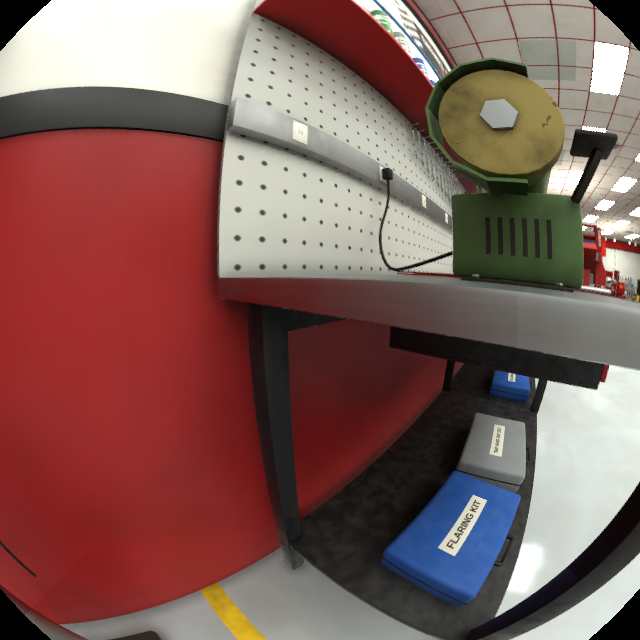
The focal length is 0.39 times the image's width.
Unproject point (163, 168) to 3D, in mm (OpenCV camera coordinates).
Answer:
(-254, -246, 302)

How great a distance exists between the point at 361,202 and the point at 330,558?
0.945 meters

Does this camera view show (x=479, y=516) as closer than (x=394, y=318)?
No

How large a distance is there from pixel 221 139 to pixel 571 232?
1.867 feet

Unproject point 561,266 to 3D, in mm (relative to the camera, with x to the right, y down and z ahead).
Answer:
(307, -68, 209)

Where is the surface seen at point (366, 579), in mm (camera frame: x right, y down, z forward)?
(112, 626, 367)

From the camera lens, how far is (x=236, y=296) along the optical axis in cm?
34.4

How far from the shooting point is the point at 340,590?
0.450 metres

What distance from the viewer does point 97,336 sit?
0.895 feet

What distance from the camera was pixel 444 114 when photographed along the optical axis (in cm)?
20.9

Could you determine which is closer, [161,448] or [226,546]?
[161,448]

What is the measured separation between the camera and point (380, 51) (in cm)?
40.7

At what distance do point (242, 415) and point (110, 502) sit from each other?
35.4 cm

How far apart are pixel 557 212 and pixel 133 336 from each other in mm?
628

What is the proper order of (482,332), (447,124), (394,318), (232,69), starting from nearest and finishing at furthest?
(482,332) < (394,318) < (447,124) < (232,69)

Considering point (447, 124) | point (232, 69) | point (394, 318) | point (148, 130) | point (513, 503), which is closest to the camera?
point (394, 318)

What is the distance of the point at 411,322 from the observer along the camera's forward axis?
167 millimetres

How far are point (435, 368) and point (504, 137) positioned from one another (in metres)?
1.392

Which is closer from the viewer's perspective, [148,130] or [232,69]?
[148,130]

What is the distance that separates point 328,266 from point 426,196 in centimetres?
65.1

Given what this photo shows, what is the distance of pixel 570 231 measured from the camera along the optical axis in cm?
19.0

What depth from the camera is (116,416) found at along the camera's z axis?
29.7 centimetres

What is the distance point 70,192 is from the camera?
20.1cm
